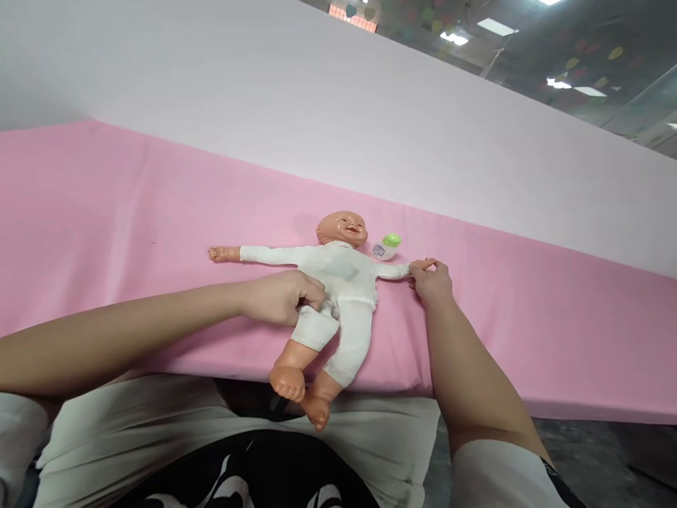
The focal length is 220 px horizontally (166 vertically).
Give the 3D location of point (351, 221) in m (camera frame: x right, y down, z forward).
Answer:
(0.029, -0.093, 0.483)

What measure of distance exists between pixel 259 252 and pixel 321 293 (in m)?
0.197

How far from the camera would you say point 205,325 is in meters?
0.276

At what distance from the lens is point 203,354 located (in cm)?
32.0

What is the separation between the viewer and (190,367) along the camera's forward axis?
0.314 m

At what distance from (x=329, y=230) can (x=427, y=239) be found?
0.410 meters

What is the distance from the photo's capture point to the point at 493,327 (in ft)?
1.667

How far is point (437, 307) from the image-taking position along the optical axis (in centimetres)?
40.4

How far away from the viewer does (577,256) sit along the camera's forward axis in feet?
3.709

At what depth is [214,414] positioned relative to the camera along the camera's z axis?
43.0 centimetres

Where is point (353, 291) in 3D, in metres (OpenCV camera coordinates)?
(0.027, 0.088, 0.384)

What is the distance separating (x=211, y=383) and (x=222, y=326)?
256 millimetres

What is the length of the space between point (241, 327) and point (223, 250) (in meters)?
0.193

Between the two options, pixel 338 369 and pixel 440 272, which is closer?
pixel 338 369

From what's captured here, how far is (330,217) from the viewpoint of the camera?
505mm

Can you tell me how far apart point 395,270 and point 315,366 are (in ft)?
0.957

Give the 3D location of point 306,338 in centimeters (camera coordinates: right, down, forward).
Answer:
(-3.9, 13.8, 27.0)

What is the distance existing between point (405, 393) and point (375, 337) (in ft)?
0.394

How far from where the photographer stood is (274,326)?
0.357m

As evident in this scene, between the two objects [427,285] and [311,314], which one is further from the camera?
[427,285]
